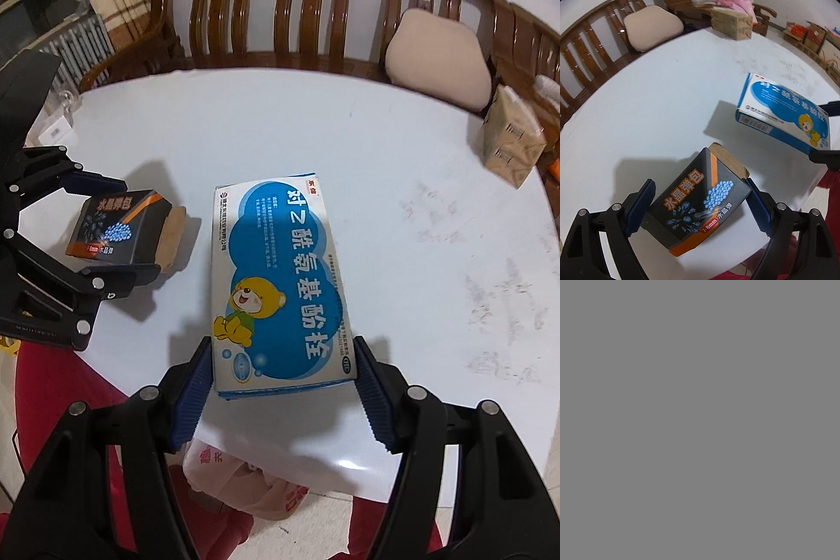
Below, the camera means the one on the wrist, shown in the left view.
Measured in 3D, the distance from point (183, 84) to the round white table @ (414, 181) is 40.1 centimetres.
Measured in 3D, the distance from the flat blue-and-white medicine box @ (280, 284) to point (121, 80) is 138.5 centimetres.
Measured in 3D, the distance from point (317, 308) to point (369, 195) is 13.9 centimetres.
